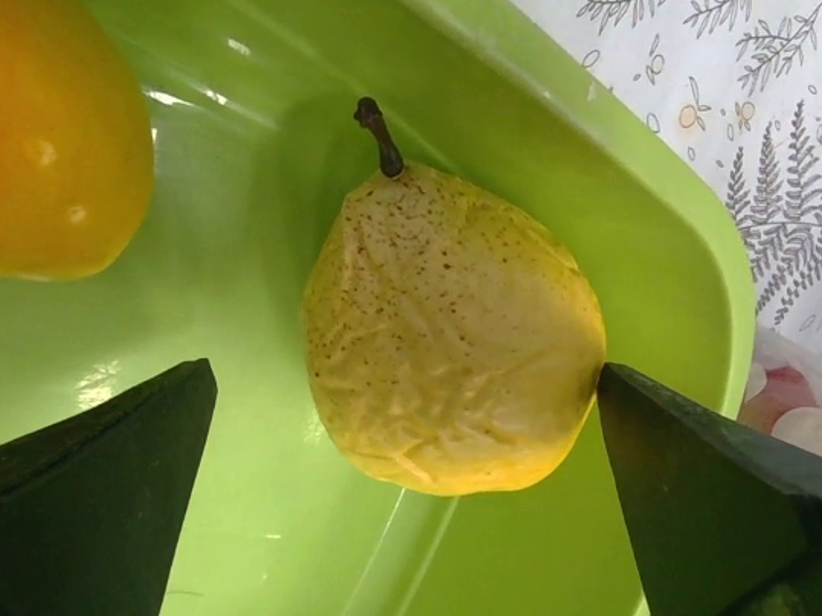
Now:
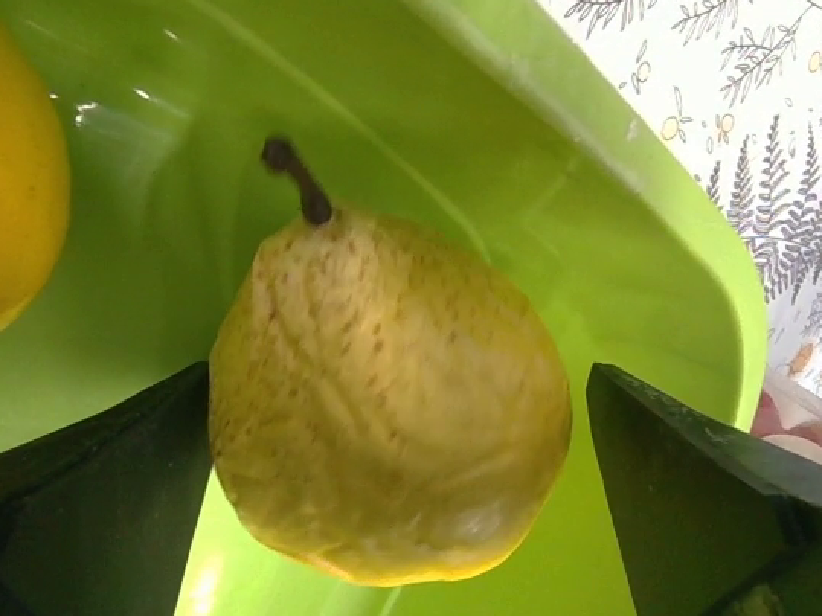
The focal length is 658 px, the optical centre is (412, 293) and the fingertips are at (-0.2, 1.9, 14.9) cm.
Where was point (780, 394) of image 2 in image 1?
[812, 372]
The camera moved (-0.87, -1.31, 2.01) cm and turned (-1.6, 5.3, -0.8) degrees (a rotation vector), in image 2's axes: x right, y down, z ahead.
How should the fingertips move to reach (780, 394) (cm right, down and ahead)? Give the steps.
Match in image 1: (812, 372)
Lens distortion: small
Corrected for the turn = (812, 372) rotated by (1.6, -5.3, 0.8) degrees = (731, 355)
Disparity in x = 731 - 780 = -49 px
Pixels from centre = 731 - 412 = 319 px
Depth = (focal length * move right - pixels from centre * move ahead) / disparity = (658 * (-0.87) - 319 * 2.01) / (-49) = (-572.46 - 641.19) / (-49) = -1213.65 / (-49) = 24.8 cm
Right of the camera ≈ 14.1 cm
Down from the camera ≈ 3.8 cm
From the fingertips = (right, down, depth) - fingertips = (14.1, 3.8, 24.8) - (-0.2, 1.9, 14.9) = (14.3, 1.9, 9.9) cm
If I closed now, would that point be between the fingertips? no
